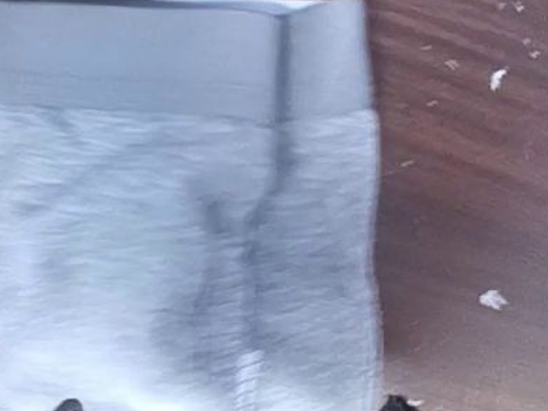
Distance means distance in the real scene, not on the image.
Compute the norm of the vector from point (544, 70) to point (278, 145).
=> 9.0cm
Any idea how far point (334, 208) is from point (499, 190)?
=> 5.3cm
Judging from the image, how far is point (149, 90) from point (209, 56)?
=> 2.1cm
i need the depth for point (499, 190)
=> 13.7cm
